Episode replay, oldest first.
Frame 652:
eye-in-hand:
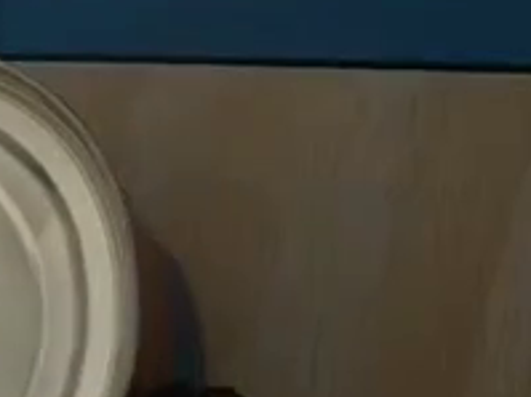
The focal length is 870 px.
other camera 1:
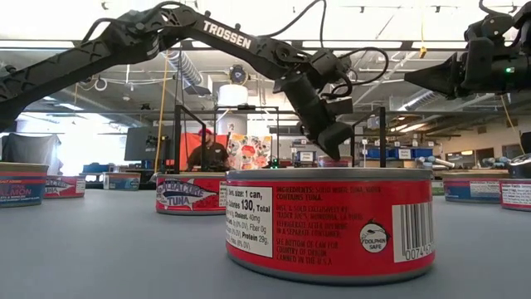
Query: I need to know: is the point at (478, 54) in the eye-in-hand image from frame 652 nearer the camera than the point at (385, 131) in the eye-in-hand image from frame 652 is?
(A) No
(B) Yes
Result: (A)
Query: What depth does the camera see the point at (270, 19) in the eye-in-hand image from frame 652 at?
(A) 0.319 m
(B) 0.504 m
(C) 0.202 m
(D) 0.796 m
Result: (C)
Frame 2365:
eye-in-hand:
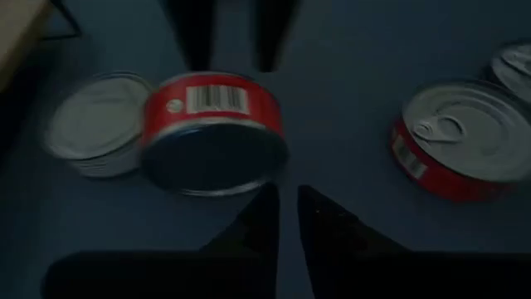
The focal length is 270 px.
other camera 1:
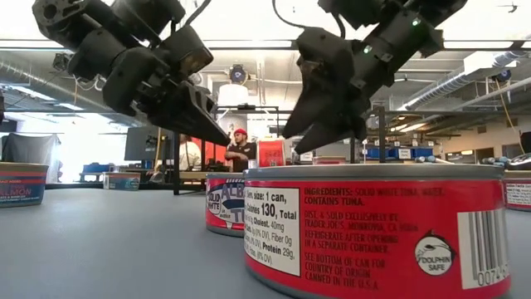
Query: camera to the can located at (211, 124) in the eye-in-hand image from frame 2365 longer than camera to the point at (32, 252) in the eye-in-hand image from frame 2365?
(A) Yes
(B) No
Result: (B)
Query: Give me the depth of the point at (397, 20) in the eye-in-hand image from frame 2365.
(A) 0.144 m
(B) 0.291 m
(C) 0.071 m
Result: (B)
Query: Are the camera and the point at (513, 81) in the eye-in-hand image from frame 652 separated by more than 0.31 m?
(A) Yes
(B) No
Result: (B)
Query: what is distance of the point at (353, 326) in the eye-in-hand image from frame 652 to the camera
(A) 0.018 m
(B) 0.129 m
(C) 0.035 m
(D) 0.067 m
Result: (B)
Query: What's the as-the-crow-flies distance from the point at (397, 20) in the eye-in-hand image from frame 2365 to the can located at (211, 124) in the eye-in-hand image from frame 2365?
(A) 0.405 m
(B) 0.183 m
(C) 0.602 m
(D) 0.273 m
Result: (D)
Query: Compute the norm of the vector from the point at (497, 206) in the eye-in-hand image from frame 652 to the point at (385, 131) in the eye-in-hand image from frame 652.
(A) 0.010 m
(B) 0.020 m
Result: (B)
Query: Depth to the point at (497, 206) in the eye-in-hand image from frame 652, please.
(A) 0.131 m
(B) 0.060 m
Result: (A)
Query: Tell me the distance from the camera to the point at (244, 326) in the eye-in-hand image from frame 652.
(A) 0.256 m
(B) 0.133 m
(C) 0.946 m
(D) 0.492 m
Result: (B)
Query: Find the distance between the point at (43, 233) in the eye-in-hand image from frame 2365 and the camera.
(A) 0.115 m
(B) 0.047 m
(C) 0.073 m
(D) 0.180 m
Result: (D)
